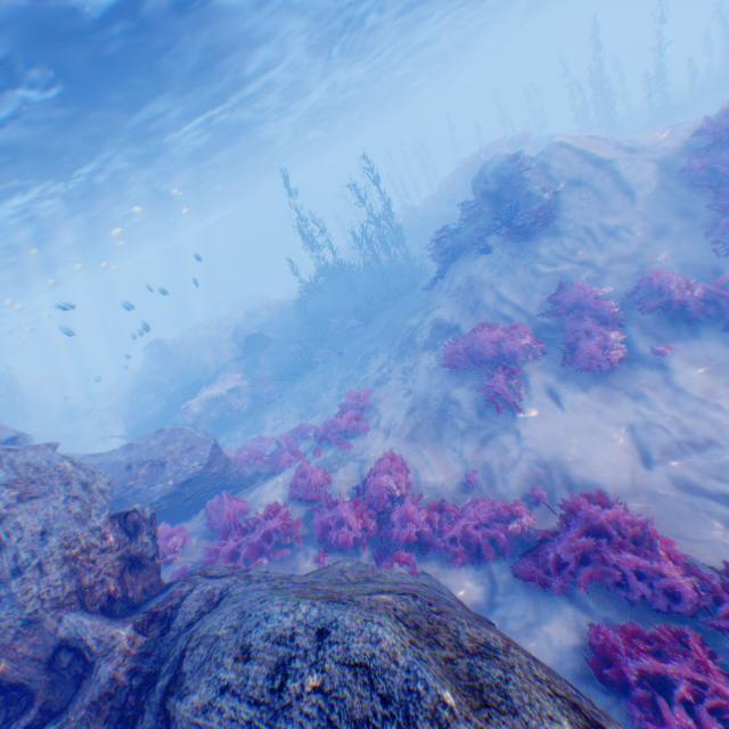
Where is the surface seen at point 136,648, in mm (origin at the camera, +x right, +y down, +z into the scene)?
(-2626, 3268, 4191)

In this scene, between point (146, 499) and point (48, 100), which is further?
point (48, 100)

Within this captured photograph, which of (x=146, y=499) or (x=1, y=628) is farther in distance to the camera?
(x=146, y=499)

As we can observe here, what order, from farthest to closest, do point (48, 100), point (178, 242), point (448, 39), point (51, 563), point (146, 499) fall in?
point (178, 242) > point (448, 39) > point (48, 100) > point (146, 499) > point (51, 563)

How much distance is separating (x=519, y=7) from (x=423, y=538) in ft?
147

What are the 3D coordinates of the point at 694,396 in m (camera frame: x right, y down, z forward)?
(6.95, 0.68, 7.68)

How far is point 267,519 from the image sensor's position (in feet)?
27.6

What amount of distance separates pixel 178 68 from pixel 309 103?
1519 cm

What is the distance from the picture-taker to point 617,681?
157 inches

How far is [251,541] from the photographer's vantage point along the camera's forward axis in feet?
25.4

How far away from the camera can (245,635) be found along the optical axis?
3172 millimetres

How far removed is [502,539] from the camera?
6691 mm

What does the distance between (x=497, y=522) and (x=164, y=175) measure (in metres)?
28.5

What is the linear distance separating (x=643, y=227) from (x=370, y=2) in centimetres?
1610

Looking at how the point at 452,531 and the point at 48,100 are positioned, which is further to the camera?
the point at 48,100

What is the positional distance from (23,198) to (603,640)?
24994 mm

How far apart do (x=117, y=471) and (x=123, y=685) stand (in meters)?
7.89

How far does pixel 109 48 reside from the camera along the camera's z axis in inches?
422

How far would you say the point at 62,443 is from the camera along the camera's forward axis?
2558 centimetres

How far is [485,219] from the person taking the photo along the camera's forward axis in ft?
44.6

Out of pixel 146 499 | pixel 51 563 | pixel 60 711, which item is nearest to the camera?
pixel 60 711

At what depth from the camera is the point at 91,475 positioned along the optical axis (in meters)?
6.34

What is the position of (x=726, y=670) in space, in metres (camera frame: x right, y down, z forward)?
(3.93, 3.32, 3.96)
